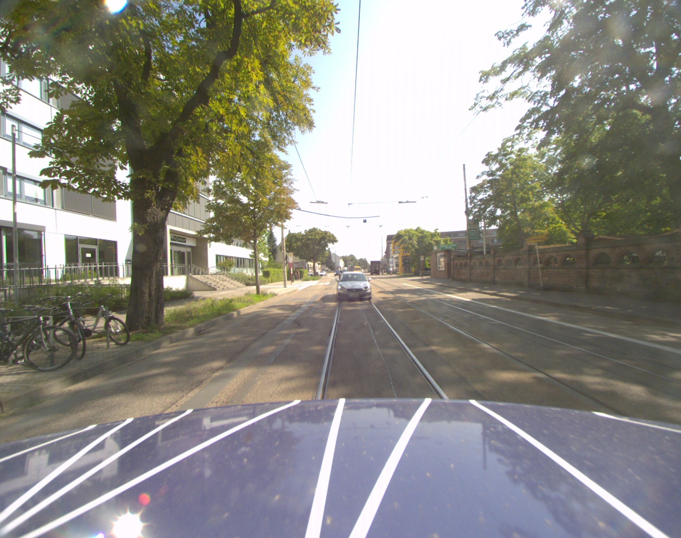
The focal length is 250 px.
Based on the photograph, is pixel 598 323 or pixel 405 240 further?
pixel 405 240

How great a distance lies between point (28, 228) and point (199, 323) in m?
14.1

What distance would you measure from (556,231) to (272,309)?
1989 cm

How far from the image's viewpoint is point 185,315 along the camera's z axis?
8480 mm

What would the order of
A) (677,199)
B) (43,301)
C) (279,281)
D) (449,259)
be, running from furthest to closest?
(279,281), (449,259), (677,199), (43,301)

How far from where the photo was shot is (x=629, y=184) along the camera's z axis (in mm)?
11955

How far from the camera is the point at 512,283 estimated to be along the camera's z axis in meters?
16.2

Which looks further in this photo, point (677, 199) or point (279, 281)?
point (279, 281)

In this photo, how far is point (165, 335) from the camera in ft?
21.9

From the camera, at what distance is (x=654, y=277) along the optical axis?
8.70 metres

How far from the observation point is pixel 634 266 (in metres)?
9.44

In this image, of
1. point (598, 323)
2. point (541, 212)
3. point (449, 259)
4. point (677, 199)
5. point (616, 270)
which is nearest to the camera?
point (598, 323)

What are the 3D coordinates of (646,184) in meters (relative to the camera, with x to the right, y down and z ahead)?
(16.38, -4.53, 13.50)

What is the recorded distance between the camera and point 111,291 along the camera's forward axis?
11.1 metres

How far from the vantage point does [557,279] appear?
12.8 m

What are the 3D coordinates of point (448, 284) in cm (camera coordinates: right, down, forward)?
(930, 136, 2188)

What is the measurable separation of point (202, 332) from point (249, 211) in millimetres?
8643

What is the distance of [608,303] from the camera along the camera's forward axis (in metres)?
9.40

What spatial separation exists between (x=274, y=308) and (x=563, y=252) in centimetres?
1435

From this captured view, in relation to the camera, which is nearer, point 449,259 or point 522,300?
point 522,300

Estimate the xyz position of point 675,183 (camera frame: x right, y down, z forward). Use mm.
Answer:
(16483, -4221, 12421)

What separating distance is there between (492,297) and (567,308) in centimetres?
467

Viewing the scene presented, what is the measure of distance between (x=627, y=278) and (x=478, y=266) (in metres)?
11.1
